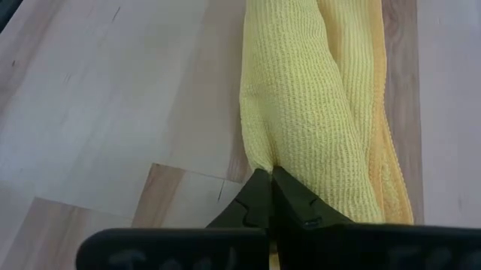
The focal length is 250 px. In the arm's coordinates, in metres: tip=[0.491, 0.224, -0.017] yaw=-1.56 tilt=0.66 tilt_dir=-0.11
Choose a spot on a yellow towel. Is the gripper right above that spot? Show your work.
Yellow towel: at (316, 128)
Where the gripper would land: (265, 177)
Offset right in the picture ≈ 0.016 m
Offset up in the picture ≈ 0.016 m
Picture right, in the arm's axes = (cos(yaw), sin(yaw)) = (cos(-1.56), sin(-1.56)) = (0.011, -1.000)
Picture up, in the arm's axes = (-sin(yaw), cos(yaw)) = (1.000, 0.011)
Move = offset right × picture right + offset up × picture up = 0.016 × (0.011, -1.000) + 0.016 × (1.000, 0.011) = (0.016, -0.016) m
Goal = tip + move = (0.491, 0.224) + (0.016, -0.016) = (0.507, 0.208) m
Length of the move = √(0.016² + (-0.016)²) = 0.023 m
Lined up (within 0.02 m)? 0.023 ≥ 0.02, so no
